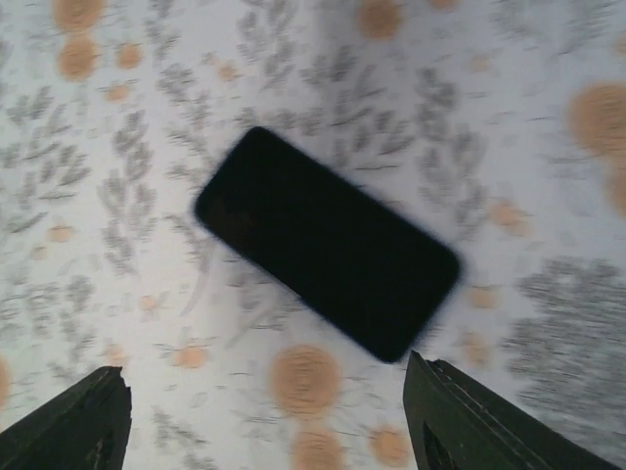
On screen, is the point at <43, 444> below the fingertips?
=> Yes.
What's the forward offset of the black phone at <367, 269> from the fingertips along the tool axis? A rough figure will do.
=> That'd be 0.13 m.
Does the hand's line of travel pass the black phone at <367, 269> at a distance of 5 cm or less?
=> no
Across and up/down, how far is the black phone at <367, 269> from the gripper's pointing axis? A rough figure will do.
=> Move the gripper 0.05 m to the right and 0.04 m down.
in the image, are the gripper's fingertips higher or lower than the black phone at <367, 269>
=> The gripper's fingertips are lower in the image.
